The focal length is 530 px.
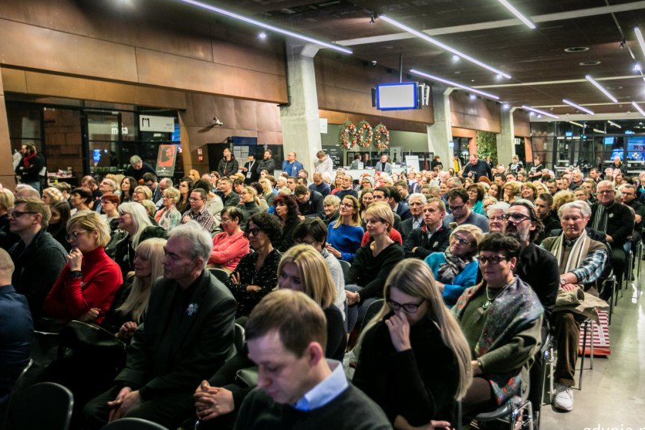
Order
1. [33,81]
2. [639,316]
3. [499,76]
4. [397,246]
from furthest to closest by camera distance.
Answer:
[499,76] > [33,81] > [639,316] > [397,246]

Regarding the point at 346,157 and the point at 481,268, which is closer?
the point at 481,268

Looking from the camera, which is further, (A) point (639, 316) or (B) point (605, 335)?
(A) point (639, 316)

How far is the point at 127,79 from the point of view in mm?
8787

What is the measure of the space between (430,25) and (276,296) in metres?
9.36

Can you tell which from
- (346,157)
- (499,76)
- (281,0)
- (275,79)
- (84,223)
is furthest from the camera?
(346,157)

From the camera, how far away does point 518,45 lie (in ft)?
38.2

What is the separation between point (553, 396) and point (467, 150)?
77.4 ft

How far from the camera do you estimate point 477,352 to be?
2.67 meters

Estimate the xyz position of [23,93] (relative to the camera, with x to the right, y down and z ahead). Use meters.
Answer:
(-5.64, -2.28, 10.05)

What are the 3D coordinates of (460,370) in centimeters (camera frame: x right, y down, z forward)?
(53, 59, 202)

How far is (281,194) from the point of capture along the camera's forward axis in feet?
18.5

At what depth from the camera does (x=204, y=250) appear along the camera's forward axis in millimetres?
2727

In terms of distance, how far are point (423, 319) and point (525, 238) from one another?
185 centimetres

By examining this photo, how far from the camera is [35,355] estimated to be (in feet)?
10.9

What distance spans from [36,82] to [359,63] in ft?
26.9

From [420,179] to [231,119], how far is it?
5236 mm

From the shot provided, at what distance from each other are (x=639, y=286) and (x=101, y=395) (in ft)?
21.9

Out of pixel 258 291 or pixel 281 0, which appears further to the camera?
pixel 281 0

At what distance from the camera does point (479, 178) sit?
11.4m

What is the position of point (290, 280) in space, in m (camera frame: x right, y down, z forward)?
(-0.15, 0.31, 2.53)

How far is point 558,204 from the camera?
19.9 ft

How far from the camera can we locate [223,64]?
1067 centimetres
